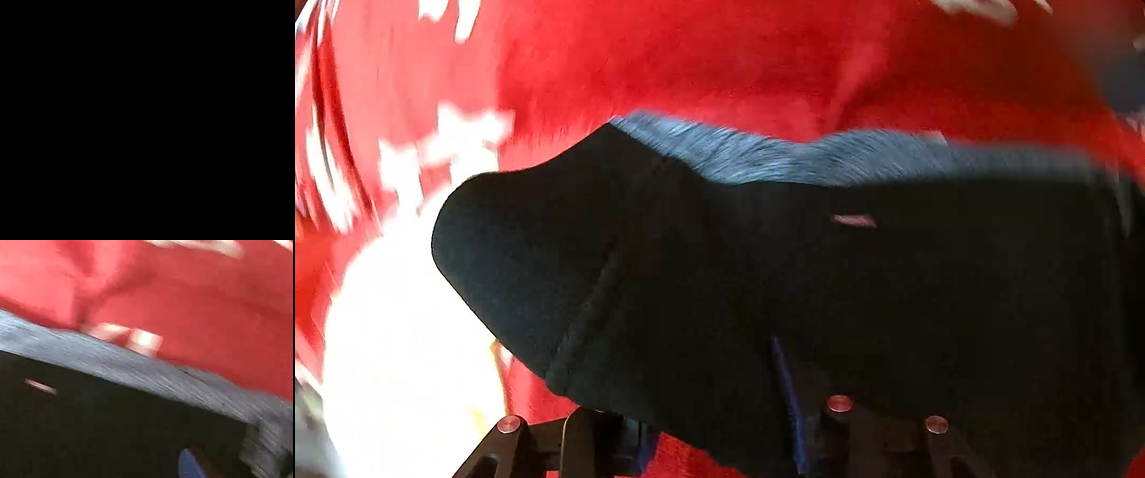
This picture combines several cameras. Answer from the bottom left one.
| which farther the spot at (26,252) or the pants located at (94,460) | The spot at (26,252) |
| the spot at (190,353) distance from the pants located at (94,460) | 5.2 inches |
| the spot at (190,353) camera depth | 9.9 inches |
